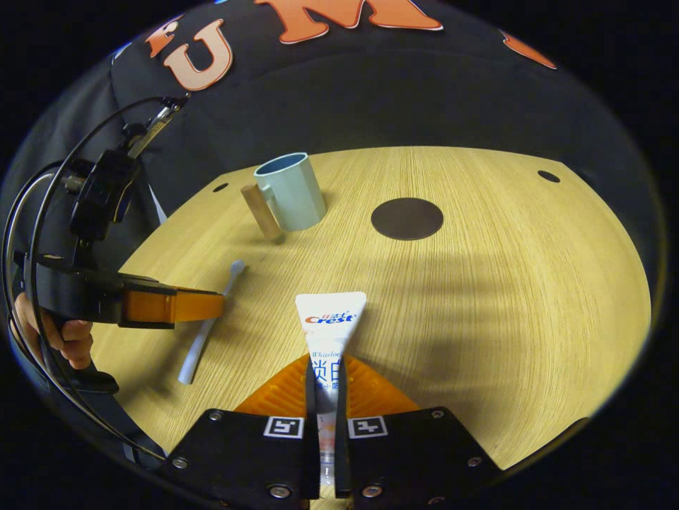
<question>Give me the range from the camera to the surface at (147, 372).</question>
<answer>About 17 cm</answer>
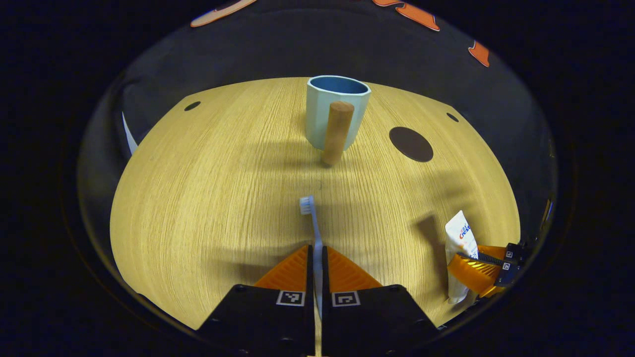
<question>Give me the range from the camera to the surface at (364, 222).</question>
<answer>About 16 cm</answer>
